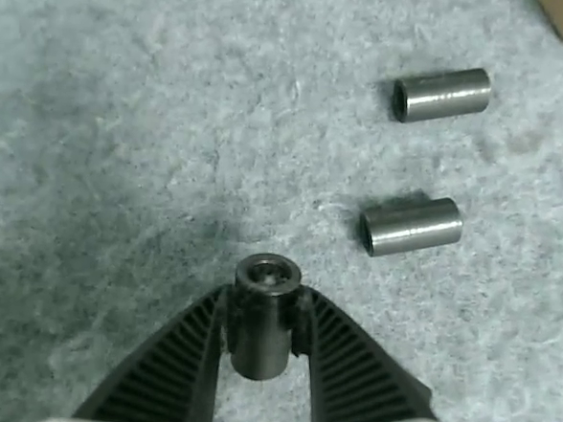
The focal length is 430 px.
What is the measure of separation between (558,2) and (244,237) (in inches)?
6.55

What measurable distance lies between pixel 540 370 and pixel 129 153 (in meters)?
0.181

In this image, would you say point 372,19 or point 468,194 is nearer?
point 468,194

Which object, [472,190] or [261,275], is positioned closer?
[261,275]

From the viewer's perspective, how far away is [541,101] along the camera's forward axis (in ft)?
0.603

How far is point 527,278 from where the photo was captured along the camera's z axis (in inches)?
6.54

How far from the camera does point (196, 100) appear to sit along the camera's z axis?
187 millimetres

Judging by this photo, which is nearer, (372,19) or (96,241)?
(96,241)

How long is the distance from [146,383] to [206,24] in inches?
6.36

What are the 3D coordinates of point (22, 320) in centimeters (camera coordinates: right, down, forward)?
(-9.9, 4.2, 16.6)

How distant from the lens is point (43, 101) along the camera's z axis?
18.8cm

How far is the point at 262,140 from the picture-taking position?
0.597ft

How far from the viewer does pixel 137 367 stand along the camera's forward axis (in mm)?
89

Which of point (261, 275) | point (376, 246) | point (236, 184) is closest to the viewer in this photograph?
point (261, 275)

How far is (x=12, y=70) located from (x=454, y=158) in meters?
0.194

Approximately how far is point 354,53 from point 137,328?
146 mm

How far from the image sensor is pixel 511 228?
0.561 ft

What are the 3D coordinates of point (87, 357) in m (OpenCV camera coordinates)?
(-0.072, 0.055, 0.162)

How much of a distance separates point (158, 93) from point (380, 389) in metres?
0.153

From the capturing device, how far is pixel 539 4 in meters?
0.195

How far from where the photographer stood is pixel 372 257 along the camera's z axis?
16.9cm

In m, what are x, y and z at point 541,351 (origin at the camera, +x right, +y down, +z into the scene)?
(0.097, 0.053, 0.159)

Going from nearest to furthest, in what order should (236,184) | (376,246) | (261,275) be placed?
(261,275) → (376,246) → (236,184)
